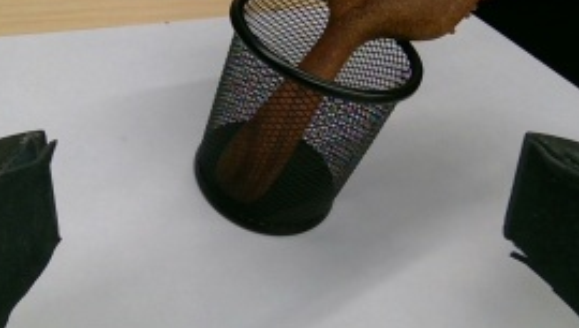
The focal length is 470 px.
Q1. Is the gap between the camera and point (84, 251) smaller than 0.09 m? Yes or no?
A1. No.

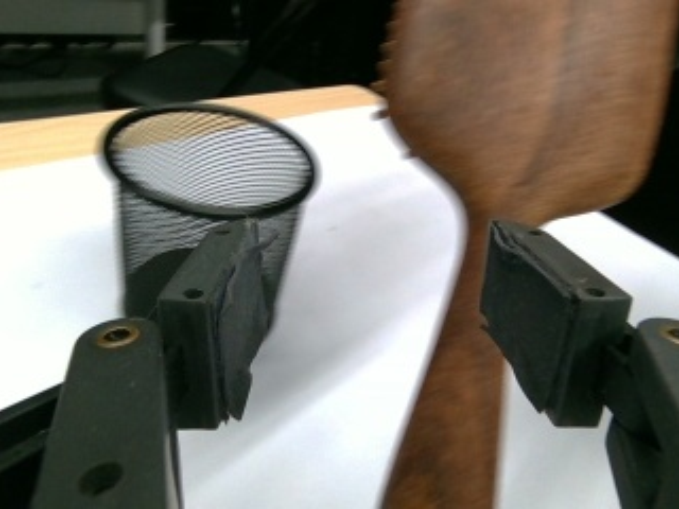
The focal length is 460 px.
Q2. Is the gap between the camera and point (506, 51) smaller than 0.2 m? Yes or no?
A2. Yes.

